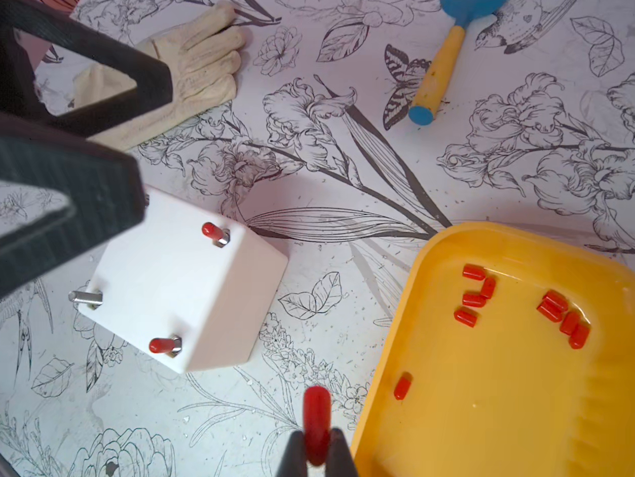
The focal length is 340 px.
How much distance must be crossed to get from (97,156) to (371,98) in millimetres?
349

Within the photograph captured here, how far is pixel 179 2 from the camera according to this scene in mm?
483

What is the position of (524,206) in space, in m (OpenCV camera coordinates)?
(0.190, -0.026, 0.318)

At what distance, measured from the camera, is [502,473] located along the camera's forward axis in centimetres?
26.6

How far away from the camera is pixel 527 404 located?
0.27m

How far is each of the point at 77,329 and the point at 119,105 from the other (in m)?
0.34

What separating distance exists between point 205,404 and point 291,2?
44.7 centimetres

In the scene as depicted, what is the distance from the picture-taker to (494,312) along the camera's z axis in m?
0.30

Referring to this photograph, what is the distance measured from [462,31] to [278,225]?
26.4 cm

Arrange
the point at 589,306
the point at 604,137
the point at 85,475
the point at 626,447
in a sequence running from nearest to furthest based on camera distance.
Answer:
the point at 626,447
the point at 589,306
the point at 604,137
the point at 85,475

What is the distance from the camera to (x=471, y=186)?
334 mm

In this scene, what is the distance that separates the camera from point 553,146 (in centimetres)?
32.7

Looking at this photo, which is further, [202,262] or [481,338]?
[481,338]

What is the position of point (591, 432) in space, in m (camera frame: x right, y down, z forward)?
(0.200, 0.132, 0.246)

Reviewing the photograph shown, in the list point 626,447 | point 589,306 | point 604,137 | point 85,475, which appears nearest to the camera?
point 626,447

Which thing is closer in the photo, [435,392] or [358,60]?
[435,392]

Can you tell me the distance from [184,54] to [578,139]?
0.45 m

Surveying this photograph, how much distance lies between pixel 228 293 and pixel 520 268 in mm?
242

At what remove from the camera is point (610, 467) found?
21.9 cm

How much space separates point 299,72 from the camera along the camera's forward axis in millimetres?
410

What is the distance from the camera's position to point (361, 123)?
37.6 centimetres

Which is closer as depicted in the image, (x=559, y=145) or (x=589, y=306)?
(x=589, y=306)

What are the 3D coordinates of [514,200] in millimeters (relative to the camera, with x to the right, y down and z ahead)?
(182, -32, 322)
